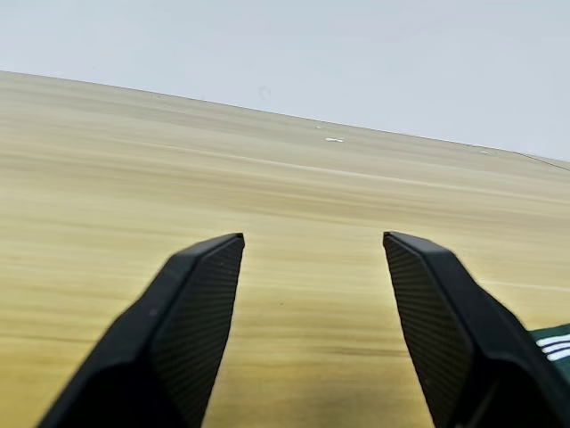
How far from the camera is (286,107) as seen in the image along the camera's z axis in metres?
0.532

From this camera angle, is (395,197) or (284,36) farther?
(284,36)

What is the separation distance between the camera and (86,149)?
25.7 cm

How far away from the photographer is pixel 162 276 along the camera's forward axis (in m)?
0.064

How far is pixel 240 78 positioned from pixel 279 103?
0.083 meters

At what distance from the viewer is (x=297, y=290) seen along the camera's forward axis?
13.9 cm

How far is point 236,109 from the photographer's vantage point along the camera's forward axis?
51.7cm

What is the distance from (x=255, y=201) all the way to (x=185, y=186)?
0.061 m

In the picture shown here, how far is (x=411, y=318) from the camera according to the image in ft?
0.257

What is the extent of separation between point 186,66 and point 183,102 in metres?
0.061

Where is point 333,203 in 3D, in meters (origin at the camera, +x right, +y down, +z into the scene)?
(0.038, -0.022, 0.245)

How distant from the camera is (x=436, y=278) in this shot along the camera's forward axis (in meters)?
0.063

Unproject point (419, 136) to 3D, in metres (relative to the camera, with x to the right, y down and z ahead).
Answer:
(0.270, -0.192, 0.569)

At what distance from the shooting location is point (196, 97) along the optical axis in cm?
51.4

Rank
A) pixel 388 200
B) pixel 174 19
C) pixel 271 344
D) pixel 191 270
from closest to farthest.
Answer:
1. pixel 191 270
2. pixel 271 344
3. pixel 388 200
4. pixel 174 19

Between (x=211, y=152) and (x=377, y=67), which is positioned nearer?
(x=211, y=152)

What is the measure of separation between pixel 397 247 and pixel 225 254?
53 millimetres

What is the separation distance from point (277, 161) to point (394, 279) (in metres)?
0.245

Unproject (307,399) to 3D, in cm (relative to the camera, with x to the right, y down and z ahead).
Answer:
(0.6, 5.9, 9.4)

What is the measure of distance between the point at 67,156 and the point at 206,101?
1.108ft

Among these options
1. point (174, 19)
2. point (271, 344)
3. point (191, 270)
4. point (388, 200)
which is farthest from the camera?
point (174, 19)

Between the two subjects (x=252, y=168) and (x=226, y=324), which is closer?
(x=226, y=324)

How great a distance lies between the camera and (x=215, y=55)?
47.4 centimetres
